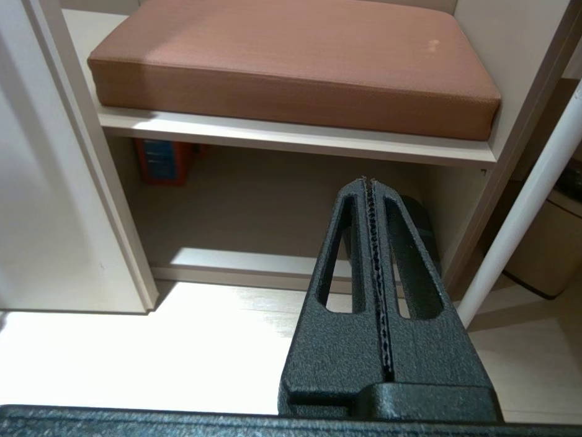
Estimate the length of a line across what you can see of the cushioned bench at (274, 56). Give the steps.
Physical span ~ 65.4 cm
Edge pixels: (103, 40), (489, 76)
Apparent span = sqrt((489 - 103)**2 + (76 - 40)**2) = 388 px
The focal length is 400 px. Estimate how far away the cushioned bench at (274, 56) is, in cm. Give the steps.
Distance from the camera = focal length * physical span / apparent span = 400 * 65.4 / 388 = 67.4 cm
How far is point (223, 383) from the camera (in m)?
0.778
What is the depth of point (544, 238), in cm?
89.3
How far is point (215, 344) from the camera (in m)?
0.835
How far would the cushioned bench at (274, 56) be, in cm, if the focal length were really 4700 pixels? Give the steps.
Distance from the camera = focal length * physical span / apparent span = 4700 * 65.4 / 388 = 792.2 cm
